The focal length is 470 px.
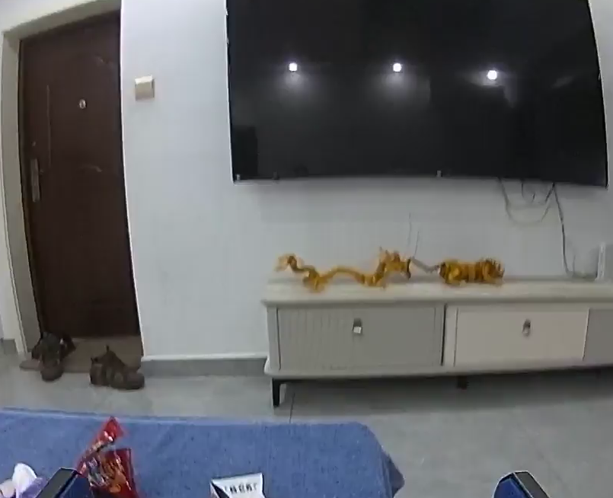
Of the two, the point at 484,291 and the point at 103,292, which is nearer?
the point at 484,291

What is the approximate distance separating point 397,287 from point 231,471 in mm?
1293

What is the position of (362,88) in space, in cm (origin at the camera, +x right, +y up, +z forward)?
(21.0, 61.8, 172.2)

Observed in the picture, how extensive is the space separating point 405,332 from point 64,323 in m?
2.13

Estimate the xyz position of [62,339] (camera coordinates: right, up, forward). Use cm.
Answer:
(-132.1, -44.3, 227.5)

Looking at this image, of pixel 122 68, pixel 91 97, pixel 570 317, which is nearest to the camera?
pixel 570 317

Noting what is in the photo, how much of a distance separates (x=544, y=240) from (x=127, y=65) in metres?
1.90

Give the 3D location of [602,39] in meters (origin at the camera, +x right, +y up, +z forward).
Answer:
(1.332, 1.032, 1.696)

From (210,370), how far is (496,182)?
143.9 cm

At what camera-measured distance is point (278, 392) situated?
164.3 cm

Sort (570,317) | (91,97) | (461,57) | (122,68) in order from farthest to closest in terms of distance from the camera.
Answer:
(91,97), (122,68), (461,57), (570,317)

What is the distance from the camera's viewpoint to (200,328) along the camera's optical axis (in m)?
1.95

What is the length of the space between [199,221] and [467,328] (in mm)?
1114

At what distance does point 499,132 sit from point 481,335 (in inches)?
31.29

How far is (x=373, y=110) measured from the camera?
1.73 m

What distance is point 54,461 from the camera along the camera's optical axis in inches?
18.04

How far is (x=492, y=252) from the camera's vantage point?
1.83m

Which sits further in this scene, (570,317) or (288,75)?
(288,75)

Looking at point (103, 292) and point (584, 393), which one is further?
point (103, 292)

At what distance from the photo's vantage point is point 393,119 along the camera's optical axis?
1731 millimetres

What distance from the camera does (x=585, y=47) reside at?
5.381ft

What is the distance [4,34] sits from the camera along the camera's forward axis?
222.9 cm

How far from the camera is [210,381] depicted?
1909 mm
